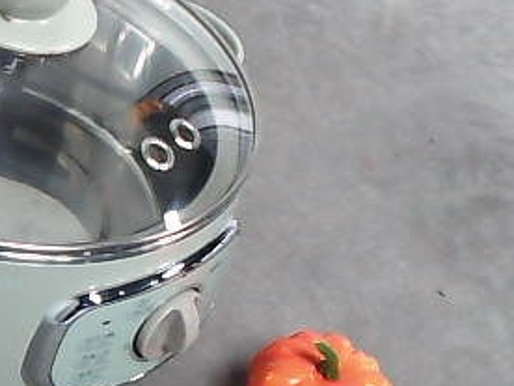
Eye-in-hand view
Across, is the knob at (x=166, y=332) bigger than 2 centimetres?
(A) Yes (B) No
Answer:
(A)
Let me know the depth of the green stem.
(A) 9.7 centimetres (B) 44.5 centimetres (C) 20.8 centimetres
Answer:
(B)
Based on this photo, what's the distance between the green stem at (x=328, y=366) and the knob at (x=166, y=332)?
(A) 15.6 centimetres (B) 23.9 centimetres (C) 6.6 centimetres (D) 10.1 centimetres
Answer:
(D)
